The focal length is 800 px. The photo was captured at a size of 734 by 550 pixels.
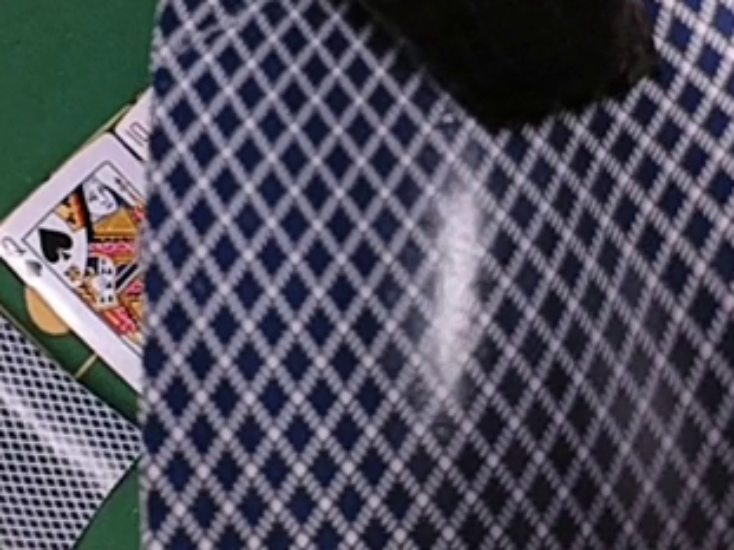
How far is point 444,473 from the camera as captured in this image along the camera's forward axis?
0.07 metres

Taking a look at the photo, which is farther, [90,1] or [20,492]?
[90,1]

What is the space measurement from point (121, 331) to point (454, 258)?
212 millimetres

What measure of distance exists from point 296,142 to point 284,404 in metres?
0.02

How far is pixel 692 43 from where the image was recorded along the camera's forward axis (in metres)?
0.06

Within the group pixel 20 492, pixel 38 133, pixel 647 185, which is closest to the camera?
pixel 647 185

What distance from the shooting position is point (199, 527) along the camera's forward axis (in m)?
0.07

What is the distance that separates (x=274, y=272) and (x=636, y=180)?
32 millimetres

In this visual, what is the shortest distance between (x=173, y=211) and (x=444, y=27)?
0.092 ft

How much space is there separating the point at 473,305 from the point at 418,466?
15 mm

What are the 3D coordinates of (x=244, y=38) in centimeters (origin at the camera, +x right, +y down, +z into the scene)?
(-1.1, -2.1, 6.8)

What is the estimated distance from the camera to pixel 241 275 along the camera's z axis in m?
0.07

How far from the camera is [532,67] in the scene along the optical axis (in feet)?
0.21

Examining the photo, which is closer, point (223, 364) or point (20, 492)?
point (223, 364)

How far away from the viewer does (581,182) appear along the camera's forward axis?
6.7 centimetres

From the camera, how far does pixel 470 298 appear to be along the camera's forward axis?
71 millimetres

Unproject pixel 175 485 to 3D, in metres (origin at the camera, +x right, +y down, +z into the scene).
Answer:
(-0.017, 0.018, 0.067)

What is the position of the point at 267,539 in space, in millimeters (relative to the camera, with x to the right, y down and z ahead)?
(-9, 23, 67)

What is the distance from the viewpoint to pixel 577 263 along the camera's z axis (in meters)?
0.07

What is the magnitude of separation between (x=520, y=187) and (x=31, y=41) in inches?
10.09

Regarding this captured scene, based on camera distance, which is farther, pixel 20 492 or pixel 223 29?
pixel 20 492

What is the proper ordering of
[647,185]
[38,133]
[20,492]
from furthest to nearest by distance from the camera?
[38,133] > [20,492] > [647,185]

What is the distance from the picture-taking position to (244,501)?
67mm
